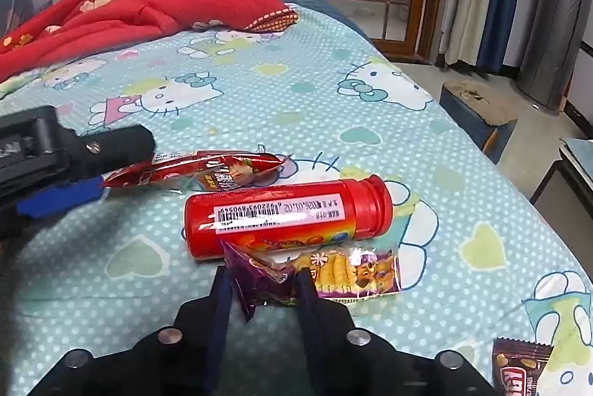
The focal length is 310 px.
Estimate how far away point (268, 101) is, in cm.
24.1
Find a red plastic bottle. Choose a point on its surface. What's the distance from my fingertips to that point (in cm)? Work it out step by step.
Where the fingertips would meet: at (266, 286), depth ≈ 12.9 cm
Red plastic bottle: at (323, 212), depth ≈ 13.4 cm
Forward = object depth − fingertip depth = 13.4 − 12.9 = 0.5 cm
Right of the fingertips ≈ 2.5 cm
Down from the fingertips ≈ -3.1 cm
Total distance = √(forward² + right² + down²) = √(0.5² + 2.5² + (-3.1)²) = 4.0 cm
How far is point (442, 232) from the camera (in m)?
0.150
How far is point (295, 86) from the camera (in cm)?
25.7
